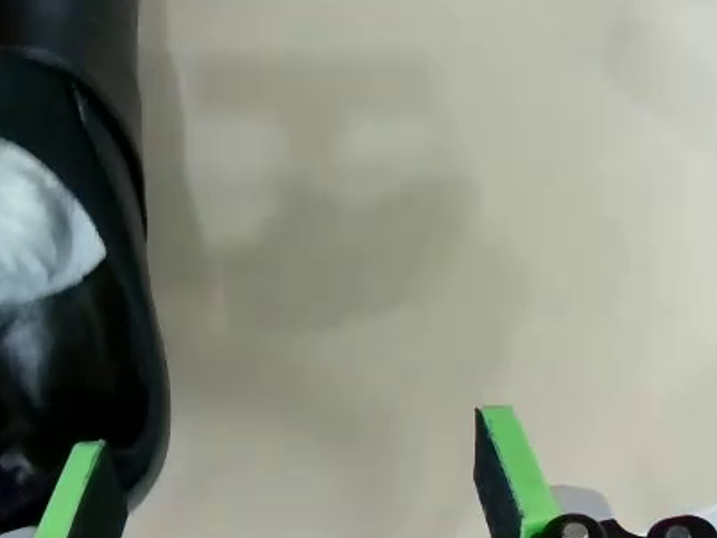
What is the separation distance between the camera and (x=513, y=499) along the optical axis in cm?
10.8

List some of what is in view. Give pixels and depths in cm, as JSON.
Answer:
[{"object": "stuffed shoe", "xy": [8, 85], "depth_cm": 11.1}]

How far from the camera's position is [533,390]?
0.846 feet

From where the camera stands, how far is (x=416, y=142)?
226 millimetres

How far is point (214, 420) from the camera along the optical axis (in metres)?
0.234

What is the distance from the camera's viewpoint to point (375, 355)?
24.1 cm

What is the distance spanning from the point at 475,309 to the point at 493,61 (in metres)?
0.092

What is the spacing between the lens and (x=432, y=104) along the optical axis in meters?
0.224

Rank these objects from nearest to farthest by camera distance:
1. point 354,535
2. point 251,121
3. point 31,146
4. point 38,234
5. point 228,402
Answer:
point 31,146
point 38,234
point 251,121
point 228,402
point 354,535

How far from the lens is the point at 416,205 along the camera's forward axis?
0.231 metres

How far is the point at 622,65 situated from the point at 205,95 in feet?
0.526

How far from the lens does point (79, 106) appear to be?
12.2 centimetres

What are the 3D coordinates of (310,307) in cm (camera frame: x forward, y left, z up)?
(23.2, 1.7, -1.4)

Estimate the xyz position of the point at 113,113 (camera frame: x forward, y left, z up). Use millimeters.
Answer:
(131, 52, 34)

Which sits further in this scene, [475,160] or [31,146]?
[475,160]

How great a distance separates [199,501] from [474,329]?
126 millimetres

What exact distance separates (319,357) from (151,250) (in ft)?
0.237

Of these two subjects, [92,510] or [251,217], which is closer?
[92,510]
